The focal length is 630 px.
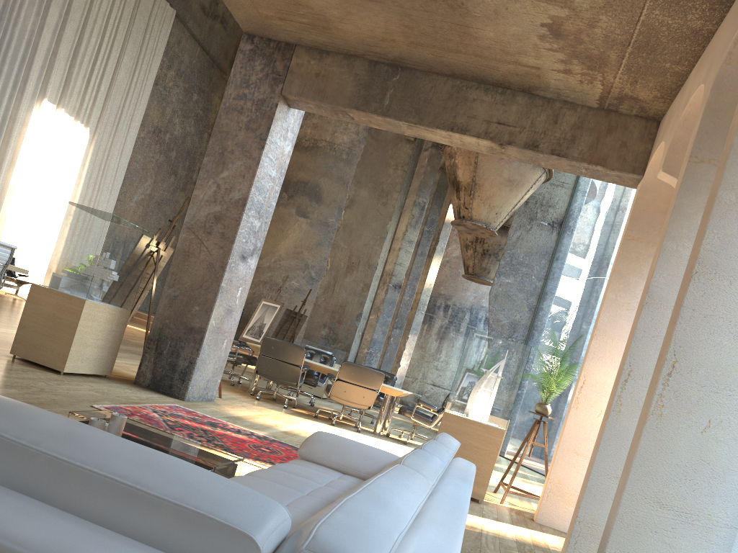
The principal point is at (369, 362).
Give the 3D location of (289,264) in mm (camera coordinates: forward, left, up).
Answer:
(20551, 2584, 3165)

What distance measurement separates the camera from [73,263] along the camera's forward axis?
44.9 m

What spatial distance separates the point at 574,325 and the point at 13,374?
43211 millimetres

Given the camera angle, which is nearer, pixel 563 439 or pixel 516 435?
pixel 563 439

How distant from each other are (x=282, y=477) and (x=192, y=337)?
4156 mm

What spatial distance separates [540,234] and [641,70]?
725 centimetres

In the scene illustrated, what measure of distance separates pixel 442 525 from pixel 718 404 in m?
2.03

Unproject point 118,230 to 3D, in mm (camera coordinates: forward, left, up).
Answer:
(43135, 17057, 8999)

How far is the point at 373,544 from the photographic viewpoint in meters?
0.92

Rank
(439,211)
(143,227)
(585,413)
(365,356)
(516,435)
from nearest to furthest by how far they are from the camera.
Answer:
(585,413), (365,356), (439,211), (143,227), (516,435)

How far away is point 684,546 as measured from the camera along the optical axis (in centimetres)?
294

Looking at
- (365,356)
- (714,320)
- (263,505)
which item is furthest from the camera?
(365,356)

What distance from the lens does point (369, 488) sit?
1205mm

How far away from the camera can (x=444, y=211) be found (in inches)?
672

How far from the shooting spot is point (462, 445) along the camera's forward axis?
596cm

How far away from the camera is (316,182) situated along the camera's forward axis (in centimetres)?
2054

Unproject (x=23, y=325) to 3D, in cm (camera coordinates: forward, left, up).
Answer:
(587, 320, 34)

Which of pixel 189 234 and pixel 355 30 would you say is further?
pixel 189 234

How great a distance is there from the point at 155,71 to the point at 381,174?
336 inches

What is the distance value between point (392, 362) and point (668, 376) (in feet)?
37.3

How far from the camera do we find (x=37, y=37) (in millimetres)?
13624

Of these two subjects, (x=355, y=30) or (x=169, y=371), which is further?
(x=169, y=371)

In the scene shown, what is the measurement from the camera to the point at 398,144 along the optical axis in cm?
1342
